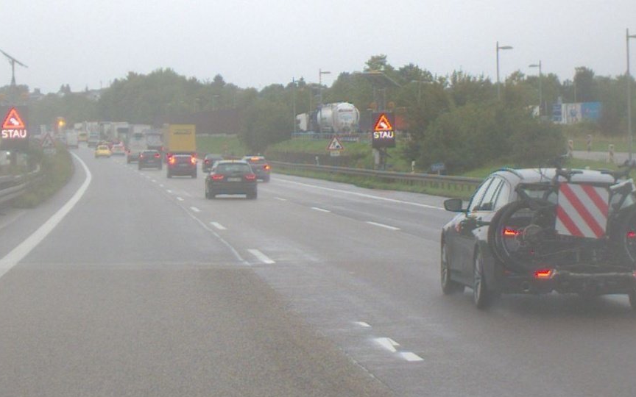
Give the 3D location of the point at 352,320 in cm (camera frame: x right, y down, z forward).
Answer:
(33, 117, 2426)

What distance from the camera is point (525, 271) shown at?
23509 mm

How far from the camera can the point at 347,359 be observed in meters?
19.6

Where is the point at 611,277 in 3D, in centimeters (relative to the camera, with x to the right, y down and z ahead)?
(269, 72, 2339)

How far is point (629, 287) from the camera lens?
23253mm

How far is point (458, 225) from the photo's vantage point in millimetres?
23485

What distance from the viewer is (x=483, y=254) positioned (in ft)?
90.3

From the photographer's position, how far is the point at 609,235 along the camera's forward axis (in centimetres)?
2337

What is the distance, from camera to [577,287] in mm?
23040

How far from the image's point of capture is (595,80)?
76.6 feet

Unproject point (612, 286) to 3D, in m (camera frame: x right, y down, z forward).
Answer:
(2.70, 0.80, 23.35)

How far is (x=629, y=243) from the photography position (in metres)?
23.4
